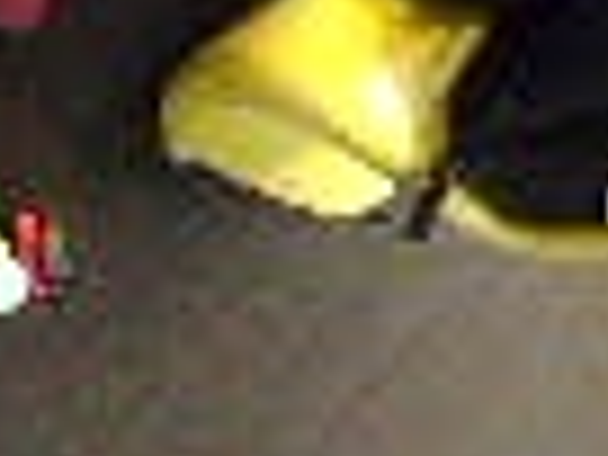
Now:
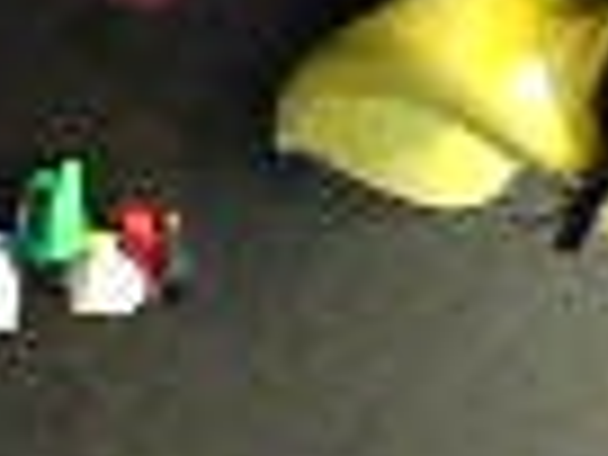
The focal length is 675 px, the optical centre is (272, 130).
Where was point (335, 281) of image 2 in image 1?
[230, 285]
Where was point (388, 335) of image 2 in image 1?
[286, 334]
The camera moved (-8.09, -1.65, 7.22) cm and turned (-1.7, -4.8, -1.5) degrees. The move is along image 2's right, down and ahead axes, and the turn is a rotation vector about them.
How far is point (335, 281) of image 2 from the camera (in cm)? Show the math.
In image 1: (230, 285)
Lens distortion: small
Without the rotation = (230, 285) rotated by (1.7, 4.8, 1.5) degrees = (283, 263)
Shift in x = 283 - 335 = -52 px
Pixels from centre = 283 - 272 = 11 px
Depth = (focal length × move right - pixels from centre × move ahead) / shift = (675 × (-8.09) - 11 × 7.22) / (-52) = (-5460.75 - 79.42) / (-52) = -5540.17 / (-52) = 106.5 cm
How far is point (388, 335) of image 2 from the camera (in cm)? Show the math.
In image 1: (286, 334)
Lens distortion: too large to triangulate
Depth by eye ≈ 108.9 cm
